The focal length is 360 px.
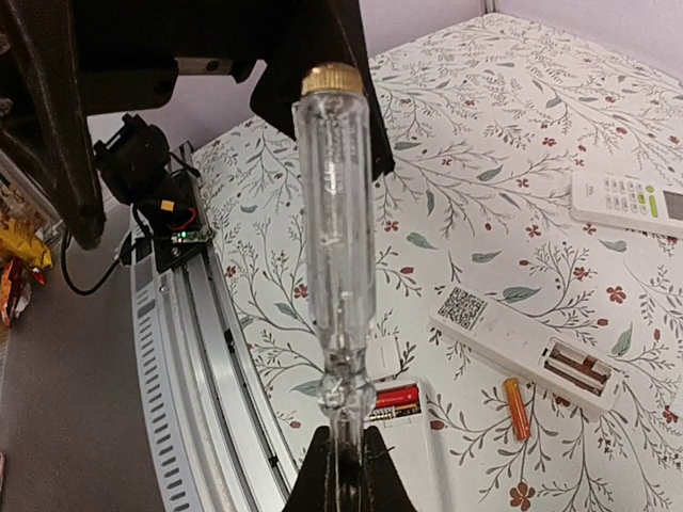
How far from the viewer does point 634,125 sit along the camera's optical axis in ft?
1.075

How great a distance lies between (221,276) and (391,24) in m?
0.594

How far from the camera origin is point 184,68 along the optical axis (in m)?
0.125

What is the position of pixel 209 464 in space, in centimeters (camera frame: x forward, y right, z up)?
(24.6, -10.7, -16.9)

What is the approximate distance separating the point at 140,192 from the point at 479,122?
16.45 inches

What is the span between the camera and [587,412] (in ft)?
0.631

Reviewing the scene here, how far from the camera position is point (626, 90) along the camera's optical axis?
36.9 cm

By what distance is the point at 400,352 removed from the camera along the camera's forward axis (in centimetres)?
26.5

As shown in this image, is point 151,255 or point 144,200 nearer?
point 144,200

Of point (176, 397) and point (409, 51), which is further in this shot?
point (409, 51)

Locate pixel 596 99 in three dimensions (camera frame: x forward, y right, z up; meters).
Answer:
(0.374, 0.336, 0.205)

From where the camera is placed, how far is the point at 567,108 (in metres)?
0.377

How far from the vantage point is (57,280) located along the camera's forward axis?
0.490m

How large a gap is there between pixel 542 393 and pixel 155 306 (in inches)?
15.16

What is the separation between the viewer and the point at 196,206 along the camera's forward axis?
18.04 inches

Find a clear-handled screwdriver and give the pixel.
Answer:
(336, 213)

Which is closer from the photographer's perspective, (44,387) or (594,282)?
(594,282)

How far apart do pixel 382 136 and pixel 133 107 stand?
3.75 inches
